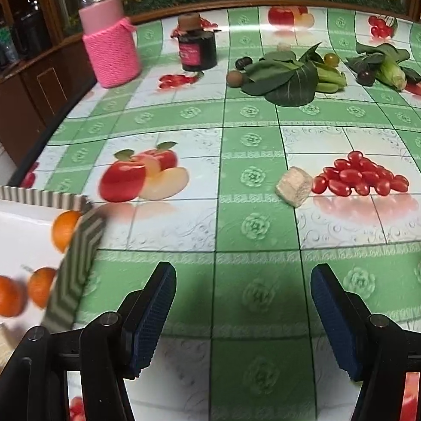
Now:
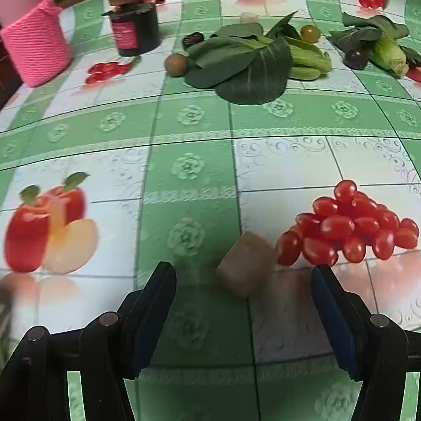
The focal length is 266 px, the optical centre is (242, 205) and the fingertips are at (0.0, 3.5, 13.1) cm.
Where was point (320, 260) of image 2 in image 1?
[340, 192]
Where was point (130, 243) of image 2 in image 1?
[213, 180]
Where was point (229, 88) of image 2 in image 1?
[275, 95]
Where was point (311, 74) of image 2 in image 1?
[332, 87]
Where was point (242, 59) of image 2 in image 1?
[283, 76]
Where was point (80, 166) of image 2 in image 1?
[169, 138]
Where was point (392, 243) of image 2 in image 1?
[388, 187]
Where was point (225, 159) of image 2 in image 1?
[276, 136]
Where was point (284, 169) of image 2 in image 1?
[314, 143]
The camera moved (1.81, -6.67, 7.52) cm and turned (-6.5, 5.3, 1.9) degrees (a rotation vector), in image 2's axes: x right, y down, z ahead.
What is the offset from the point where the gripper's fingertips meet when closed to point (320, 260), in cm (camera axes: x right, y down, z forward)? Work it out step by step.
Match in image 1: (340, 192)
Lens distortion: small
Corrected for the turn = (340, 192) rotated by (6.5, -5.3, -1.9) degrees = (313, 159)
Disparity in y = 159 − 260 = -101 px
Pixels from centre = 159 − 205 = -46 px
Depth = (focal length × move down − pixels from centre × move ahead) ÷ disparity = (266 × (-6.67) − (-46) × 7.52) ÷ (-101) = (-1774.22 − (-345.92)) ÷ (-101) = -1428.3 ÷ (-101) = 14.1 cm
Right of the camera ≈ 4.3 cm
Down from the camera ≈ 3.0 cm
Offset = (right, down, depth) − fingertips = (4.3, 3.0, 14.1) − (0.0, 3.5, 13.1) = (4.3, -0.5, 1.0) cm
Is that point where the fingertips would close? maybe
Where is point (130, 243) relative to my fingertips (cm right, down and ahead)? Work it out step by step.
Match in image 1: (213, 180)
Lens distortion: large, but it mostly cancels out here
Corrected for the turn = (213, 180) rotated by (6.5, -5.3, -1.9) degrees = (186, 150)
Disparity in y = 150 − 243 = -93 px
Pixels from centre = 150 − 205 = -55 px
Depth = (focal length × move down − pixels from centre × move ahead) ÷ disparity = (266 × (-6.67) − (-55) × 7.52) ÷ (-93) = (-1774.22 − (-413.6)) ÷ (-93) = -1360.62 ÷ (-93) = 14.6 cm
Right of the camera ≈ -6.6 cm
Down from the camera ≈ 2.2 cm
Offset = (right, down, depth) − fingertips = (-6.6, 2.2, 14.6) − (0.0, 3.5, 13.1) = (-6.6, -1.3, 1.5) cm
Is that point where the fingertips would close? no
